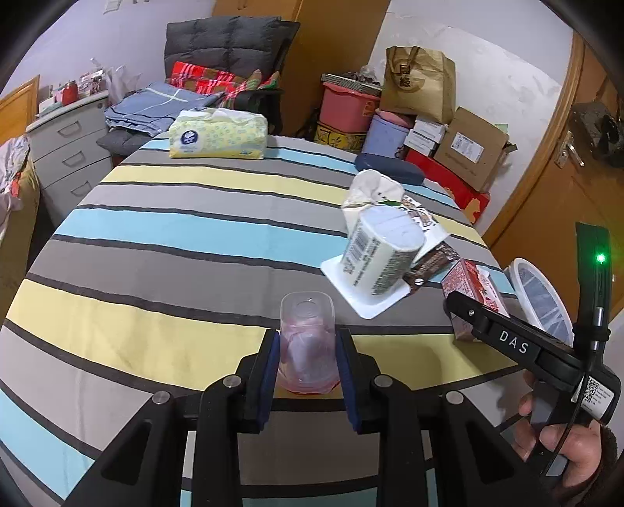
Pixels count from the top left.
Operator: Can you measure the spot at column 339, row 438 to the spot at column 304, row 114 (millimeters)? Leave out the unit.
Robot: 1130
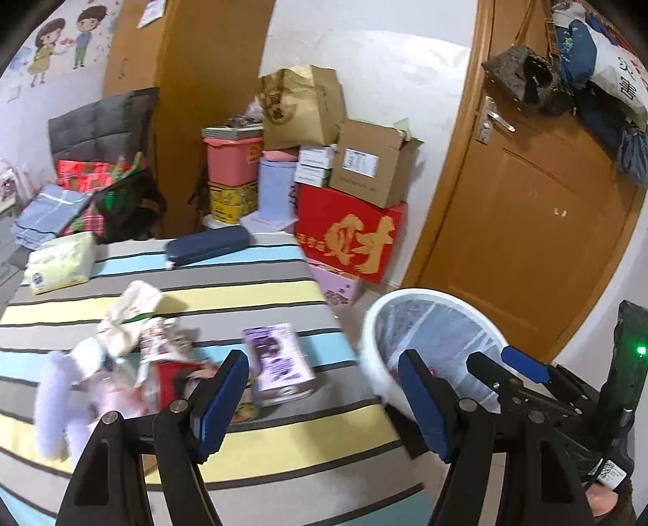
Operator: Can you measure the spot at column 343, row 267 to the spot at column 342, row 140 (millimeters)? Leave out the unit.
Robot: 486
